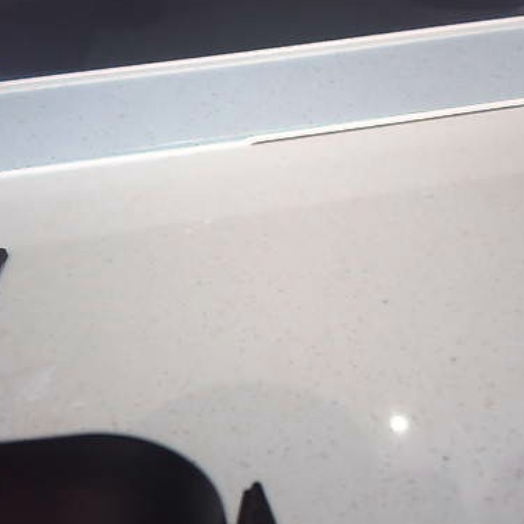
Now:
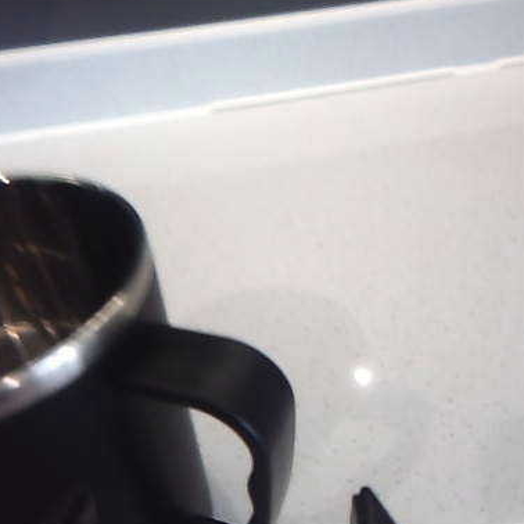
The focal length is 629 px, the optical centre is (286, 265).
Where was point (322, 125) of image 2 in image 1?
[370, 159]
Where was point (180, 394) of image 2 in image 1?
moved
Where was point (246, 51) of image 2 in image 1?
[287, 81]
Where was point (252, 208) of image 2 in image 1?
[303, 249]
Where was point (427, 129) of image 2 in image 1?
[489, 164]
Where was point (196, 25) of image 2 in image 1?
[233, 53]
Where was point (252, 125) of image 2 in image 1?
[294, 159]
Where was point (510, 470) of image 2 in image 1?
out of view
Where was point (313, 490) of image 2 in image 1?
out of view
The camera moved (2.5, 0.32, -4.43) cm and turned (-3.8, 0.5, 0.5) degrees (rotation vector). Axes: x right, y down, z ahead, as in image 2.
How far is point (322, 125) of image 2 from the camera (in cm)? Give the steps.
Match in image 1: (370, 159)
Lens distortion: small
Corrected for the turn = (370, 159) rotated by (3.8, -0.5, -0.5) degrees = (364, 115)
Shift in x = 364 − 322 = 42 px
Pixels from centre = 364 − 286 = 78 px
Depth = (focal length × move right − pixels from centre × move ahead) / shift = (629 × 2.5 − 78 × (-4.43)) / 42 = (1572.5 − (-345.54)) / 42 = 1918.04 / 42 = 45.7 cm
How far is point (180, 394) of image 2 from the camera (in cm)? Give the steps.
Match in image 1: it moved, so can't triangulate
Depth by eye ≈ 12.0 cm
